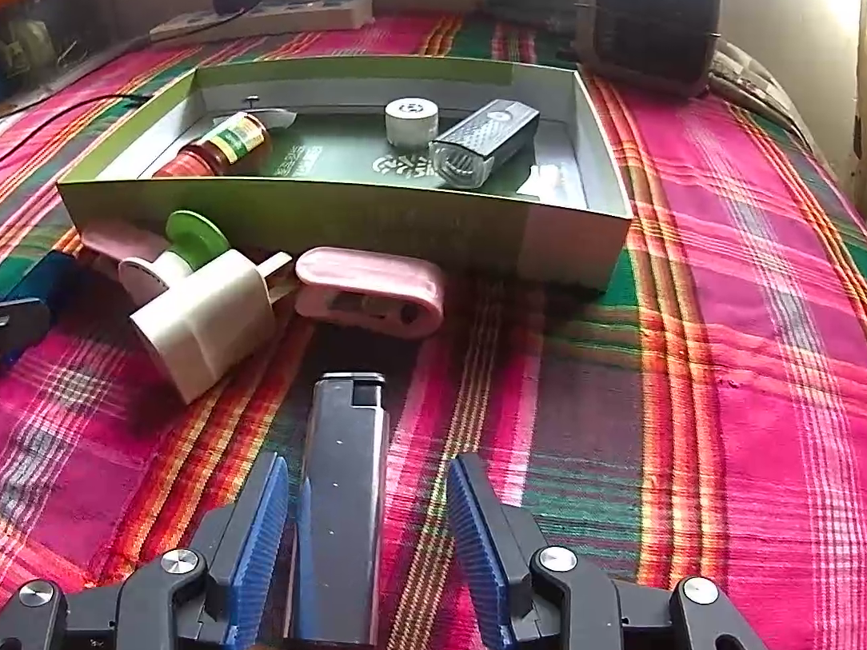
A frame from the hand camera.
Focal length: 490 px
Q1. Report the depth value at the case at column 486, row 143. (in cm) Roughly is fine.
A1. approximately 20 centimetres

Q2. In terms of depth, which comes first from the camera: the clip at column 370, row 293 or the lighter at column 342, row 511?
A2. the lighter

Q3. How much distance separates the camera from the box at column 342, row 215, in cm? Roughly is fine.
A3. approximately 17 centimetres

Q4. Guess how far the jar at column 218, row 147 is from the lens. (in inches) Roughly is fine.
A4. approximately 8 inches

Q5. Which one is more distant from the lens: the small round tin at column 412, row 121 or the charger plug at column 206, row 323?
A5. the small round tin

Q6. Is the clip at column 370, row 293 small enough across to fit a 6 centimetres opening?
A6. yes

